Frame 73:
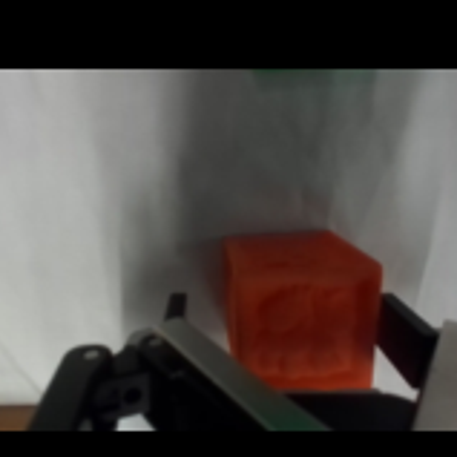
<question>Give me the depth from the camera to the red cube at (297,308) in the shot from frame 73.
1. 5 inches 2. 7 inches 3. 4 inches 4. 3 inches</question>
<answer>1. 5 inches</answer>
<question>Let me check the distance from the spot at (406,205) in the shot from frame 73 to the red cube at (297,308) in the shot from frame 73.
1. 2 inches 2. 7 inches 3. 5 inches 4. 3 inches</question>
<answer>4. 3 inches</answer>
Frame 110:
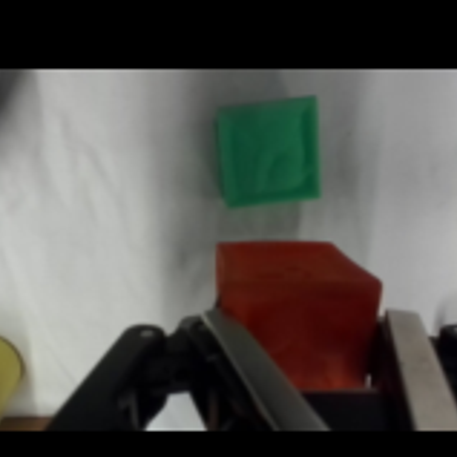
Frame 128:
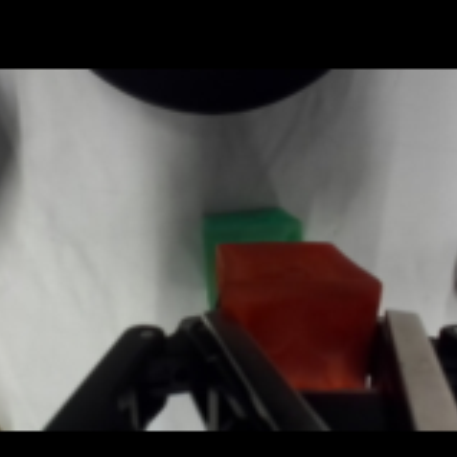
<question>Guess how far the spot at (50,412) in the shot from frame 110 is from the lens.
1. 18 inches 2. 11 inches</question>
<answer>2. 11 inches</answer>
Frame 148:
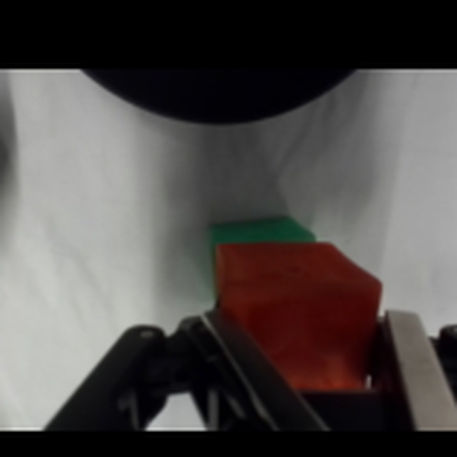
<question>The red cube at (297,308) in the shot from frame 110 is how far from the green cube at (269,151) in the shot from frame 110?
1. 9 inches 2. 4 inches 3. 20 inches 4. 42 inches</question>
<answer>2. 4 inches</answer>
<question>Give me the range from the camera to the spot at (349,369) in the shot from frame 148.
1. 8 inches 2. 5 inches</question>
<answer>2. 5 inches</answer>
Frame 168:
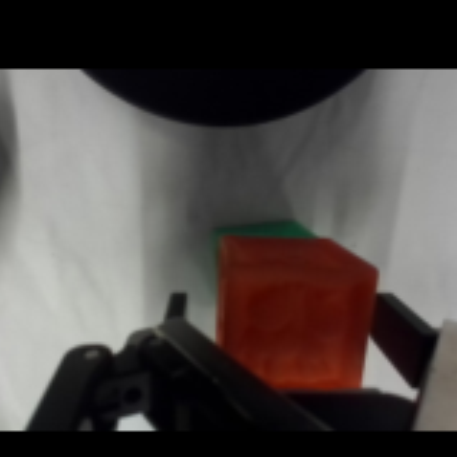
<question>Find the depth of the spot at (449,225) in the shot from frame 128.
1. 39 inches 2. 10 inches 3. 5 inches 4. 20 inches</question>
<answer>2. 10 inches</answer>
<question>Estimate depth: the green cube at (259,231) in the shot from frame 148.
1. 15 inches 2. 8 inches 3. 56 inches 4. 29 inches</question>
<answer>2. 8 inches</answer>
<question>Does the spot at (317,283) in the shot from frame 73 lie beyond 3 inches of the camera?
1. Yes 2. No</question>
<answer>1. Yes</answer>
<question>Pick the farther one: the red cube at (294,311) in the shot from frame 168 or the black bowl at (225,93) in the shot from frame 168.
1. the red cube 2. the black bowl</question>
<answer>2. the black bowl</answer>
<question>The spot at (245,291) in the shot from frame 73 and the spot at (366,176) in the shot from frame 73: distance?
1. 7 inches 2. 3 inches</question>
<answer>2. 3 inches</answer>
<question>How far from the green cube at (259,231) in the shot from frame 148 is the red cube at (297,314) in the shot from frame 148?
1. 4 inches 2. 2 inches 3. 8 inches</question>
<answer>1. 4 inches</answer>
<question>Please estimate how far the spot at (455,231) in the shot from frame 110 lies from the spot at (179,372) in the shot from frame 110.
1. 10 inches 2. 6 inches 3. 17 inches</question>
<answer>1. 10 inches</answer>
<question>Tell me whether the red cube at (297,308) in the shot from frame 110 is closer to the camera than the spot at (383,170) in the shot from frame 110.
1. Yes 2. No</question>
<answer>1. Yes</answer>
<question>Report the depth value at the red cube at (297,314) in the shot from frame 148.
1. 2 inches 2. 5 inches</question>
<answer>2. 5 inches</answer>
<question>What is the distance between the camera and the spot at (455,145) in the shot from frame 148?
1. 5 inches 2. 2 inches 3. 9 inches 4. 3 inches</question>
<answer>3. 9 inches</answer>
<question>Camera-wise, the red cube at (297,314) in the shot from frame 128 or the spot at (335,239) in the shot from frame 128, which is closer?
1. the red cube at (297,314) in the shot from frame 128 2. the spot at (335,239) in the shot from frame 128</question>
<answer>1. the red cube at (297,314) in the shot from frame 128</answer>
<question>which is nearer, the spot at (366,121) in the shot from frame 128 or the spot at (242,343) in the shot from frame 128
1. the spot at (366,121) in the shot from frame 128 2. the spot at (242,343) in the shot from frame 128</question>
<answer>2. the spot at (242,343) in the shot from frame 128</answer>
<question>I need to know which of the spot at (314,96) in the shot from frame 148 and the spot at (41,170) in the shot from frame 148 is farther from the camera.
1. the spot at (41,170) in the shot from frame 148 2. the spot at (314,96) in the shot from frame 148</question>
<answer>1. the spot at (41,170) in the shot from frame 148</answer>
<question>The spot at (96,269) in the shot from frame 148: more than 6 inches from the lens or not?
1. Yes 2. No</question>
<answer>1. Yes</answer>
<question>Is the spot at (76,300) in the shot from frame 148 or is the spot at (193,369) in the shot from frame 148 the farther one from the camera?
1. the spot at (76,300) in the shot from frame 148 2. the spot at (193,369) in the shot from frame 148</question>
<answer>1. the spot at (76,300) in the shot from frame 148</answer>
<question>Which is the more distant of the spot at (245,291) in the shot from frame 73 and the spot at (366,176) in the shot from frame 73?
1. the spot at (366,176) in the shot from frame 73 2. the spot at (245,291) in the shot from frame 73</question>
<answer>1. the spot at (366,176) in the shot from frame 73</answer>
